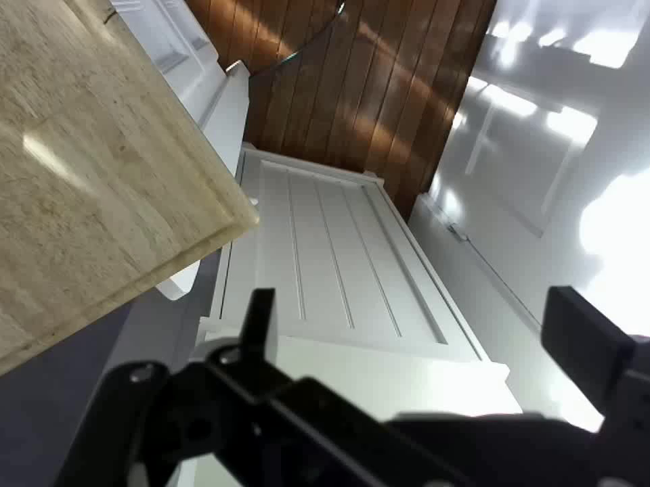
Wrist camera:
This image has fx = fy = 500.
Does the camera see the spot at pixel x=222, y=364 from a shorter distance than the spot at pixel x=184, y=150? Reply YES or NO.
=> YES
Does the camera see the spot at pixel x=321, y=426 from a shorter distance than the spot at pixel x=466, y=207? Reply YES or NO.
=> YES
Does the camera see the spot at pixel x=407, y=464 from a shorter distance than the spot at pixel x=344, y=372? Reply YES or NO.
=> YES
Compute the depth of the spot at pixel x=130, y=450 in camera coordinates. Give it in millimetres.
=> 85 mm
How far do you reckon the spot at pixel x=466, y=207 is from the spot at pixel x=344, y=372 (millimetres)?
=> 713 mm
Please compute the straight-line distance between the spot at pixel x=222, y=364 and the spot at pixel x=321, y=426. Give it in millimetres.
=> 35 mm
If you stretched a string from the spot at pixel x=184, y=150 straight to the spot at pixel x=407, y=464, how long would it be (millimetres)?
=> 360 mm
